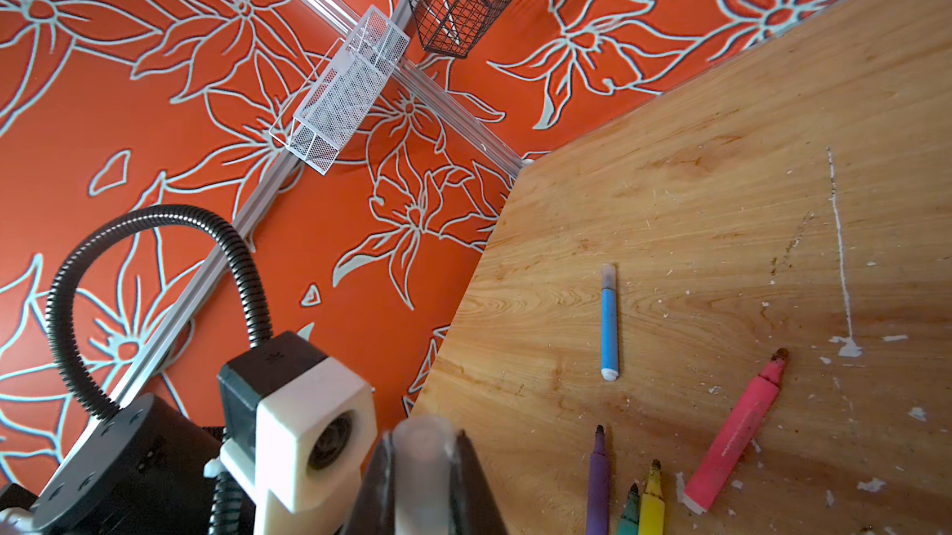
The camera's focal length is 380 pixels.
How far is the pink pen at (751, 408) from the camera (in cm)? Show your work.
True span ≈ 12.2 cm
Edge pixels: (691, 508), (787, 350)
Apparent span = √((787 − 691)² + (508 − 350)²) = 185 px
Depth = focal length × true span ÷ apparent span = 380 × 12.2 ÷ 185 = 25.1 cm
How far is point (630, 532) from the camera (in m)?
0.281
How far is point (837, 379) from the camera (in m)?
0.241
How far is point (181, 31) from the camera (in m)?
0.679
